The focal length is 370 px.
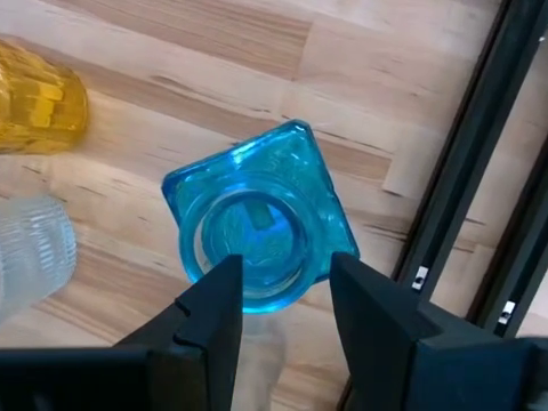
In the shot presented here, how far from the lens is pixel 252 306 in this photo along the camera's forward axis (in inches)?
4.64

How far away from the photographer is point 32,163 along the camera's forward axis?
0.804 feet

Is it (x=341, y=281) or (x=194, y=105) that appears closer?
(x=341, y=281)

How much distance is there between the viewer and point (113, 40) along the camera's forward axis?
23.3 cm

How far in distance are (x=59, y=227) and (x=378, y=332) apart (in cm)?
23.0

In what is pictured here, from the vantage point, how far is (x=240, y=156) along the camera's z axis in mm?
137

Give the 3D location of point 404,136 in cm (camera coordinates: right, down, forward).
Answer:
(8.2, -4.3, 23.8)

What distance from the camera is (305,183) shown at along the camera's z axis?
5.56 inches

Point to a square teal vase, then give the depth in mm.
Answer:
(263,217), 123 mm

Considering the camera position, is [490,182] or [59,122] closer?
[59,122]

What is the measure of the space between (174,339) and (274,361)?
0.728ft

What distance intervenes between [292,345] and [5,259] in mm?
185

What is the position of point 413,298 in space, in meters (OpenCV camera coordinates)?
(0.028, 0.019, 0.077)

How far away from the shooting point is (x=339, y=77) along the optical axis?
0.766ft

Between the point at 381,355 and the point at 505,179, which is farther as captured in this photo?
the point at 505,179

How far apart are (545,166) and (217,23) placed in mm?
217

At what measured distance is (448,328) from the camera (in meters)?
0.065

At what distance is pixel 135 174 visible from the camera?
0.245m
